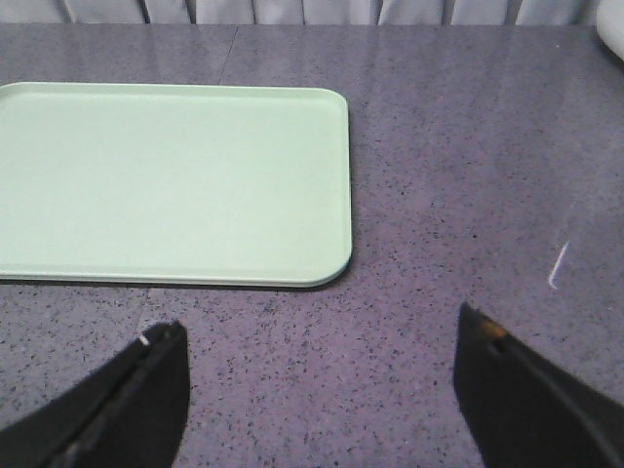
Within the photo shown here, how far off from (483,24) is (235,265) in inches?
20.61

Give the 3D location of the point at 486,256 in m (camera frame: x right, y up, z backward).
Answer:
(0.129, -0.025, -0.351)

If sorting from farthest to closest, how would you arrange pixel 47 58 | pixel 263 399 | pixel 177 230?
pixel 47 58 > pixel 177 230 > pixel 263 399

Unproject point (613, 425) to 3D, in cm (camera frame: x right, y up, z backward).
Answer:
(4.3, -2.9, -6.8)

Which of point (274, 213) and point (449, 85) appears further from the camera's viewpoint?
point (449, 85)

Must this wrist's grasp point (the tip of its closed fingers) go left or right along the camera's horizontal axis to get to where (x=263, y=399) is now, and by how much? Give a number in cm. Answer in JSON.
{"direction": "left", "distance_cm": 2.9}

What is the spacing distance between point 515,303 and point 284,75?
0.364 m

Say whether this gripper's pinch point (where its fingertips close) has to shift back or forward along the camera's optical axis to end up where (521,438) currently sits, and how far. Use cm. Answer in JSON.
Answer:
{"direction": "back", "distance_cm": 3.3}

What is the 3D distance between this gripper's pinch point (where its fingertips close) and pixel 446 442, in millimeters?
177

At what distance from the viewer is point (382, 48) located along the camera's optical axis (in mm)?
607

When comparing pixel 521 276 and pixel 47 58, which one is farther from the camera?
pixel 47 58

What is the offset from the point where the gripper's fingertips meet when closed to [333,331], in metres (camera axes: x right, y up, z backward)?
(0.013, -0.037, -0.189)

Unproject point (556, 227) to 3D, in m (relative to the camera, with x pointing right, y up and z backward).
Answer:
(0.190, -0.004, -0.372)

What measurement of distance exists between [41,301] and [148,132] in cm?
20.1

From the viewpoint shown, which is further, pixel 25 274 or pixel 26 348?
pixel 25 274

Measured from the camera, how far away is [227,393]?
0.276m

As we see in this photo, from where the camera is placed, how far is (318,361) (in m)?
0.290

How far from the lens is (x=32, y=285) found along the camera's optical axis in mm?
334

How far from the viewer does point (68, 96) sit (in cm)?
51.4

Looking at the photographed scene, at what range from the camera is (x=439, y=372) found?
11.19 inches

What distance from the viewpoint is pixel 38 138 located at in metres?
0.457

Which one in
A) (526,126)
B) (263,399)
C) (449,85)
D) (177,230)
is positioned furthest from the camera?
(449,85)

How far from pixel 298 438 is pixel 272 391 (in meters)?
0.031

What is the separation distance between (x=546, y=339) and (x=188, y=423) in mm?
219

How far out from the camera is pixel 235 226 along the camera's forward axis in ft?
1.221

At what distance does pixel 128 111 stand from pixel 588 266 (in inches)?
17.15

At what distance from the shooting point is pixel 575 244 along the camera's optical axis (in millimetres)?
359
